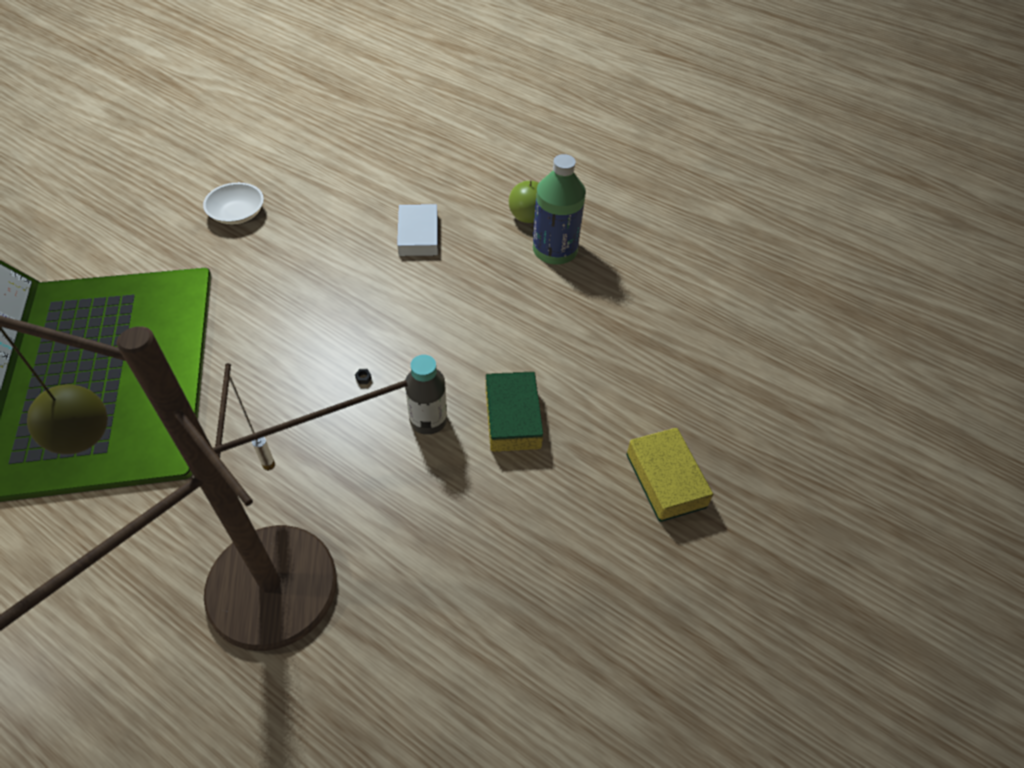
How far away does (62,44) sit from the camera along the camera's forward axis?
1478 mm

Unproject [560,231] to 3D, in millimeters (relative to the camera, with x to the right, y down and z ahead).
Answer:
(70, -221, 1109)

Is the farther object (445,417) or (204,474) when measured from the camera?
(445,417)

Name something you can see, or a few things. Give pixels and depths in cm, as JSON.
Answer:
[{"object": "box", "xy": [417, 230], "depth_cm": 116.5}, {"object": "battery", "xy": [264, 454], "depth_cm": 82.3}]

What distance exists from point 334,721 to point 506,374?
1.472 feet

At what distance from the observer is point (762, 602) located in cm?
85.2

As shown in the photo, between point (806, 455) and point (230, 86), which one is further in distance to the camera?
point (230, 86)

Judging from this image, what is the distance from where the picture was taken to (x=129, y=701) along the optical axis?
2.518ft

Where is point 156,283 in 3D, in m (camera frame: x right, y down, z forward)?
(-0.507, -0.143, 1.094)

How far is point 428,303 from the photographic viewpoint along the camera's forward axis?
1105mm

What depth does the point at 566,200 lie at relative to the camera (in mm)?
1070

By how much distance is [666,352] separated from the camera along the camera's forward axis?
1065 mm

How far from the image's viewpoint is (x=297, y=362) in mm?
1032

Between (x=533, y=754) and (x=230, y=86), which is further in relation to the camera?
(x=230, y=86)

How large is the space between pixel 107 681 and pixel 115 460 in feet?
0.856

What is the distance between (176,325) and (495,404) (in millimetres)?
459

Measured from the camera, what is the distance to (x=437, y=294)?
43.95 inches

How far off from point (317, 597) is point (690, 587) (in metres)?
0.411
